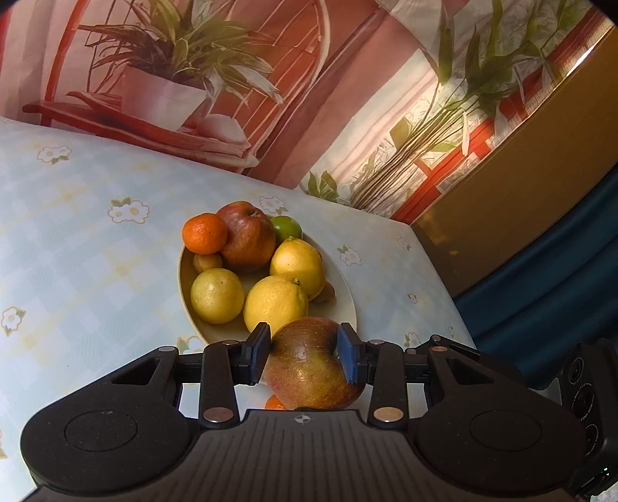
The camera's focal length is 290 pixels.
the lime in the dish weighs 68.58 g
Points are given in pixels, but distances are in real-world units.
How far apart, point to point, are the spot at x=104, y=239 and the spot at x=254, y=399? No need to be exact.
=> 7 inches
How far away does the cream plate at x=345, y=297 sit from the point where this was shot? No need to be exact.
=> 12 inches
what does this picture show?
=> it shows a black gripper at an apple beside a dish of fruit on a table covered with a flowery cloth.
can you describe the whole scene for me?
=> a black gripper is reaching over a table with a pale checked, flowery tablecloth, with a reddish apple between its fingers. just past it is a dish of mixed fruit, including lemons, a lime, an orange citrus fruit and another apple. behind the table there's a potted plant on a red chair, some pink fabric and more greenery.
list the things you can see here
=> apples, lemons, lime, orange citrus, dish, tablecloth, potted plant, red chair, gripper
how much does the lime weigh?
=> 68.58 g
